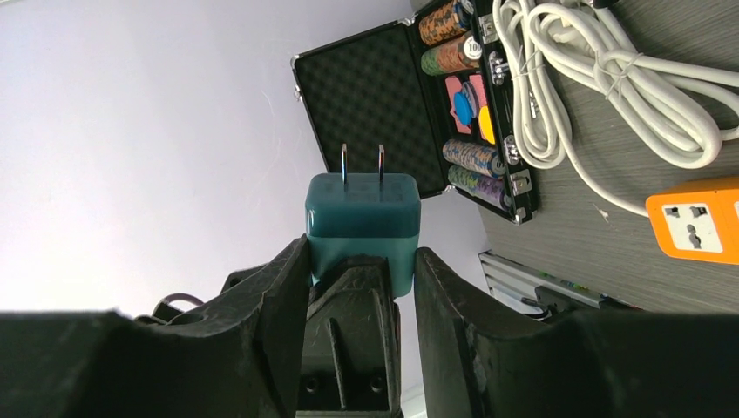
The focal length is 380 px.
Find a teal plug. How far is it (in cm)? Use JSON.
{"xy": [362, 206], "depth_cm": 13.1}
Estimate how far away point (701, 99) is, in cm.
24.6
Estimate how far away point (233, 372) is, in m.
0.067
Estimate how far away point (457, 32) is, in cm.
46.3
